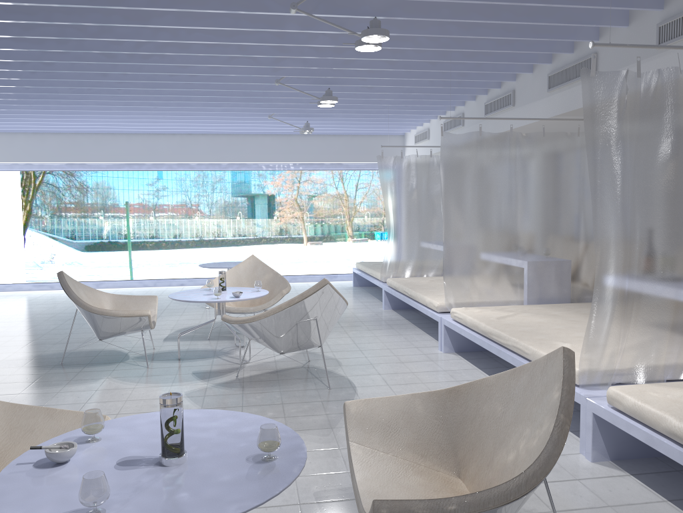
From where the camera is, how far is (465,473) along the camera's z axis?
6.94 feet

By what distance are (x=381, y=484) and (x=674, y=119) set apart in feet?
7.09

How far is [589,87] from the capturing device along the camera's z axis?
9.08ft

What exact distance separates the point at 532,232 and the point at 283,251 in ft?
23.1

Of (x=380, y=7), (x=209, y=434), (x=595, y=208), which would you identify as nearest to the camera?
(x=209, y=434)

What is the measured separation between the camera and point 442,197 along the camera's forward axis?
16.2 ft

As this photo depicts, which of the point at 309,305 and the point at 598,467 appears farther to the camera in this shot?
the point at 309,305

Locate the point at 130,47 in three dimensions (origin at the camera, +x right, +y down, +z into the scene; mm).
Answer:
(-1634, -1613, 4578)

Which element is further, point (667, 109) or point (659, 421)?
point (667, 109)

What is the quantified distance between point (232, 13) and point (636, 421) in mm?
3422

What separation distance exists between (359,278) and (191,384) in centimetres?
537

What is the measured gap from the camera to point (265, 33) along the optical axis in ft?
14.4

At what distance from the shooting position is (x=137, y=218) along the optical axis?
1111 cm

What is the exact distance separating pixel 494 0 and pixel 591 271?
2.68m

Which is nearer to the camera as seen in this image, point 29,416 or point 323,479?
point 29,416

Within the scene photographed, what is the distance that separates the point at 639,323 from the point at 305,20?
286 cm

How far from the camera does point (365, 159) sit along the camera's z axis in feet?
32.5

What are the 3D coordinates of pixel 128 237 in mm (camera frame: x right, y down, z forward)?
(-4005, -357, 11115)

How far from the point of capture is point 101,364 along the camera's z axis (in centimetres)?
478

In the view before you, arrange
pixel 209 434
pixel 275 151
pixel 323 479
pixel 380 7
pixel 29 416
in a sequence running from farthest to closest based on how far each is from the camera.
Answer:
pixel 275 151
pixel 380 7
pixel 323 479
pixel 29 416
pixel 209 434

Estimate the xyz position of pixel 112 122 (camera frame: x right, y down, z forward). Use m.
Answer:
(-3.19, -1.86, 8.23)

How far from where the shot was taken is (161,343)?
5.53m

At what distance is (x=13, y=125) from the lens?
8354 millimetres
